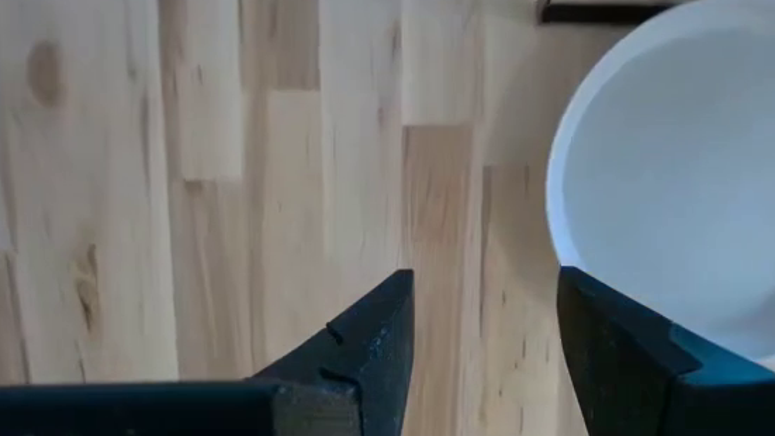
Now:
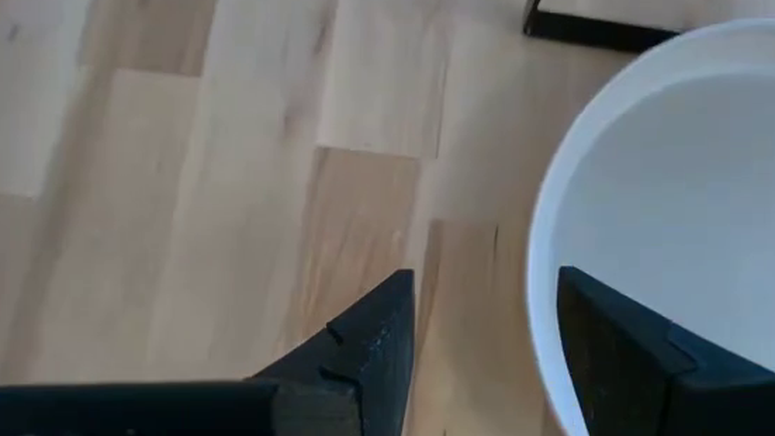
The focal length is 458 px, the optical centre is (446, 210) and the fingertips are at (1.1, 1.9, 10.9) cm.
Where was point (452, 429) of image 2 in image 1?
[508, 291]
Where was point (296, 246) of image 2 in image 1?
[399, 195]
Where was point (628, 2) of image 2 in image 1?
out of view
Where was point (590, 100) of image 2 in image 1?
[590, 70]
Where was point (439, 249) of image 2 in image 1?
[490, 185]
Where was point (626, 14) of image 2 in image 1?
out of view
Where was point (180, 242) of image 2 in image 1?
[330, 203]
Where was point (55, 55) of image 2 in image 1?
[227, 87]
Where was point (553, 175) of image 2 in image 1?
[563, 129]
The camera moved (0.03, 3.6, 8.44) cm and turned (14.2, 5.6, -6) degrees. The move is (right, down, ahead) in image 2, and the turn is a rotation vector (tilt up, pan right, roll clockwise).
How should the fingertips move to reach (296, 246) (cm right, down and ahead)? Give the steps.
In image 1: (399, 195)
Lens distortion: small
With the camera's turn undone = (399, 195) rotated by (-14.2, -5.6, 6) degrees = (347, 303)
Disparity in y = 303 - 246 = 57 px
Pixels from centre = 303 - 210 = 93 px
Depth = (focal length × move down - pixels from centre × move ahead) / disparity = (458 × 3.6 - 93 × 8.44) / 57 = (1648.8 - 784.92) / 57 = 863.88 / 57 = 15.2 cm
Right of the camera = (x - centre x) × depth / focal length = (296 - 446) × 15.2 / 458 = -5.0 cm
Down from the camera = (y - centre y) × depth / focal length = (246 - 210) × 15.2 / 458 = 1.2 cm
From the fingertips = (right, down, depth) - fingertips = (-5.0, 1.2, 15.2) - (1.1, 1.9, 10.9) = (-6.1, -0.7, 4.3) cm
Is that point where the fingertips would close? no
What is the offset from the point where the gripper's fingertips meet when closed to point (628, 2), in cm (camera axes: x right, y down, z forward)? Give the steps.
In image 1: out of view, so can't triangulate
Estimated depth ≈ 18.2 cm
Right of the camera ≈ 7.3 cm
Down from the camera ≈ -8.4 cm
From the fingertips = (right, down, depth) - fingertips = (7.3, -8.4, 18.2) - (1.1, 1.9, 10.9) = (6.2, -10.3, 7.3) cm
Is that point where the fingertips would close? no
